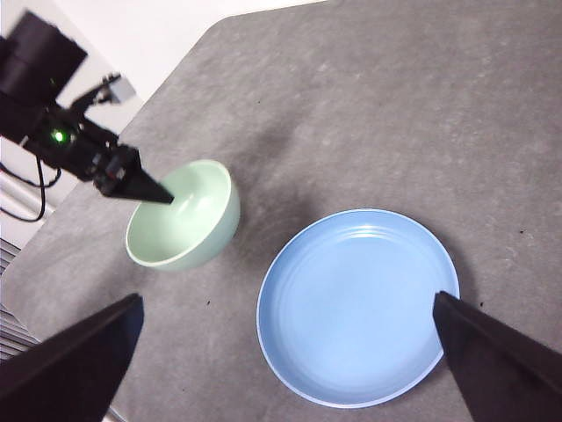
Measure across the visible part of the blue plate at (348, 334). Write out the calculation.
Real size ~ 19.7 cm
Edge pixels: (327, 406), (382, 211)
Size in the image = sqrt((382 - 327)**2 + (406 - 211)**2) = 203 px
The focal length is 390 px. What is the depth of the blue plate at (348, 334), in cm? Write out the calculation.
Distance = focal length * real size / size in the image = 390 * 19.7 / 203 = 37.8 cm
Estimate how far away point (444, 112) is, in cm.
49.4
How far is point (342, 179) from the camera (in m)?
0.504
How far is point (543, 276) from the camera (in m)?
0.340
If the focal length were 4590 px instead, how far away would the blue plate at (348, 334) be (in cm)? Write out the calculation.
Distance = focal length * real size / size in the image = 4590 * 19.7 / 203 = 445.4 cm
